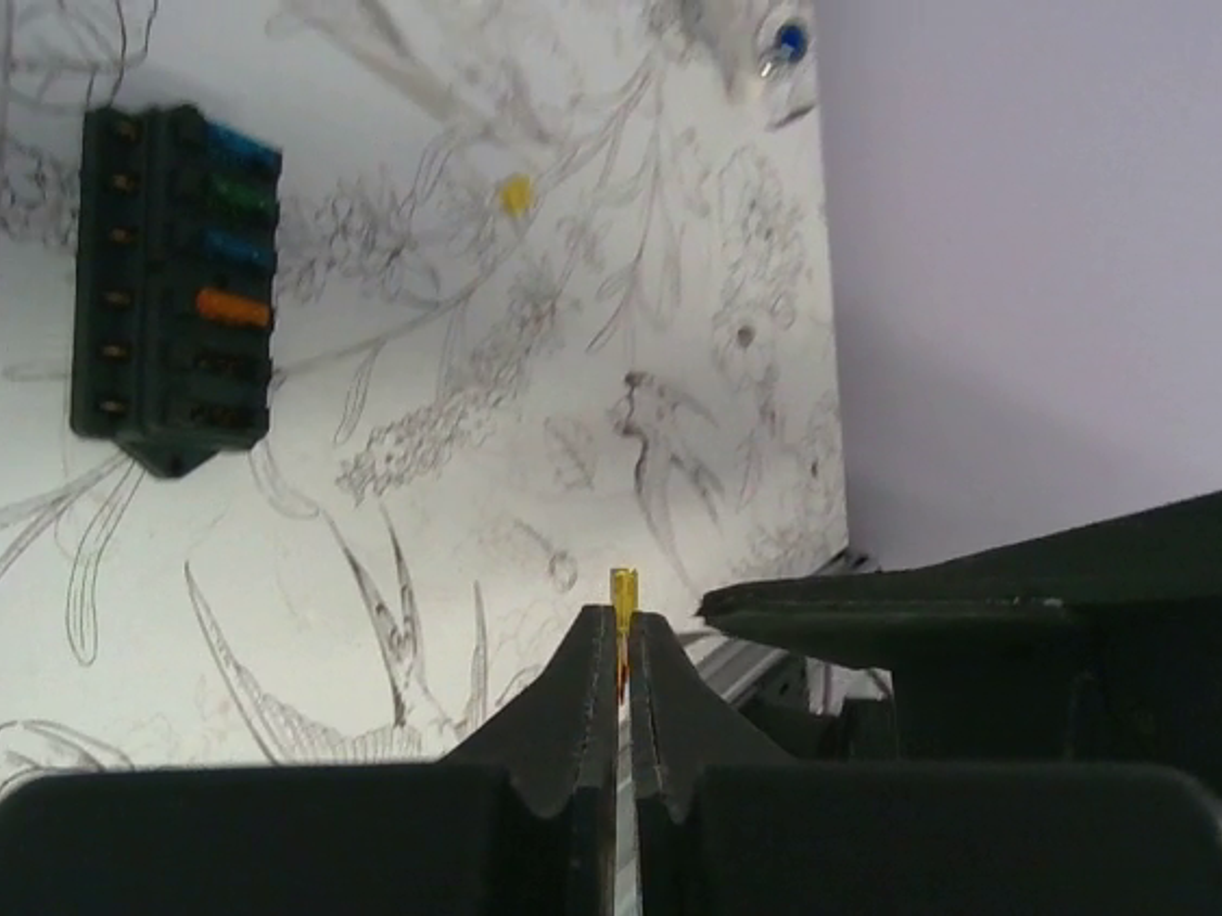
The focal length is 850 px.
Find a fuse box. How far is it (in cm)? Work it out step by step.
Location: (168, 285)
Endpoints: (166, 478), (183, 105)
Apparent span = √((183 − 166)² + (478 − 105)²) = 373 px
True span ≈ 10.6 cm
Distance = focal length × true span / apparent span = 850 × 10.6 / 373 = 24.2 cm
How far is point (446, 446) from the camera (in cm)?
35.7
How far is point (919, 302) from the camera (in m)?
0.695
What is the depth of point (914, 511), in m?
0.743
